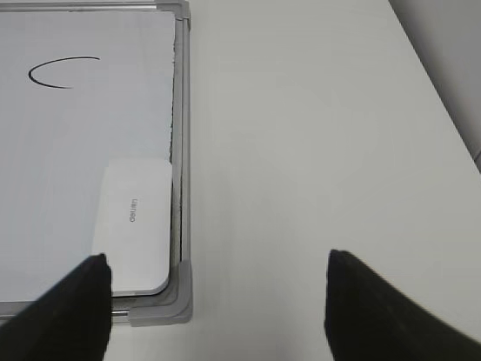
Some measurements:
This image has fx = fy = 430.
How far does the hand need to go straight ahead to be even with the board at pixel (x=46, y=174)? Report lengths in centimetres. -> 29.1 centimetres.
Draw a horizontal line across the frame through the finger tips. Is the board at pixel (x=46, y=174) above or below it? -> Above.
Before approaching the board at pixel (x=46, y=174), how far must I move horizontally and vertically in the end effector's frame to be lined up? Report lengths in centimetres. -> Left by 16.1 centimetres, down by 8.3 centimetres.
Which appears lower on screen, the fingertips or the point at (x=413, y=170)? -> The fingertips.
